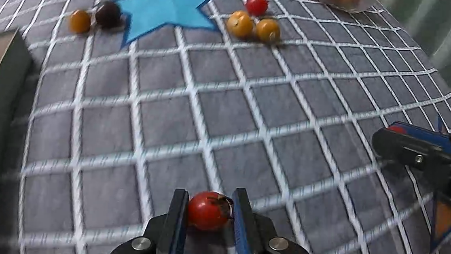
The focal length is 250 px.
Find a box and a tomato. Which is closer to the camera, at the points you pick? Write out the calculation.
Box: pixel (2, 106), depth ≈ 12.8 cm
Tomato: pixel (208, 210), depth ≈ 10.5 cm
Compare the depths: 10.5 < 12.8
Answer: tomato
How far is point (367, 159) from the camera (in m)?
0.155
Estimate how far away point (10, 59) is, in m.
0.136
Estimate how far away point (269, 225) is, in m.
0.089
